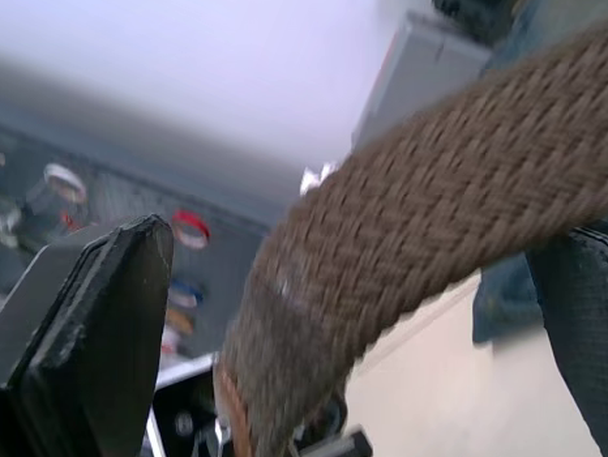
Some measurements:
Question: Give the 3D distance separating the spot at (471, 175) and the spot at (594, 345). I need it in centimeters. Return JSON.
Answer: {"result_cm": 3.2}

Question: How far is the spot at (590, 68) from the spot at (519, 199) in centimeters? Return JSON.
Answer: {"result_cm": 2.0}

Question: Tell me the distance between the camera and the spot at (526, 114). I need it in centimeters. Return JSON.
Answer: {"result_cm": 7.1}

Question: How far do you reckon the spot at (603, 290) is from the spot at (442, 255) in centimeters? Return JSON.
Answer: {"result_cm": 2.3}

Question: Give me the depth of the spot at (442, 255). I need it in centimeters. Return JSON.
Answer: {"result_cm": 7.2}

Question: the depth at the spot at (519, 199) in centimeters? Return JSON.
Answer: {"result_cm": 7.2}

